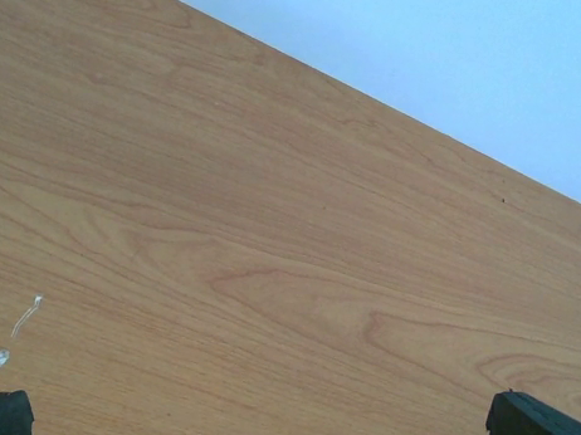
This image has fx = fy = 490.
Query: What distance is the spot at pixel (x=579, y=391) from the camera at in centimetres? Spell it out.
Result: thirty-seven centimetres
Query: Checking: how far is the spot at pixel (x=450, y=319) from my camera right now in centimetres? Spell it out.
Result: thirty-five centimetres
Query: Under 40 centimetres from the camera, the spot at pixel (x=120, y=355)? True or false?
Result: true
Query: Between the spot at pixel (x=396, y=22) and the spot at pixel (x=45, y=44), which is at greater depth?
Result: the spot at pixel (x=396, y=22)
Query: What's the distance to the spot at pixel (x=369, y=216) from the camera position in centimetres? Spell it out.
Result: thirty-seven centimetres
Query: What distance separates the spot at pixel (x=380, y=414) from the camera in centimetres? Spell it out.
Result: thirty centimetres
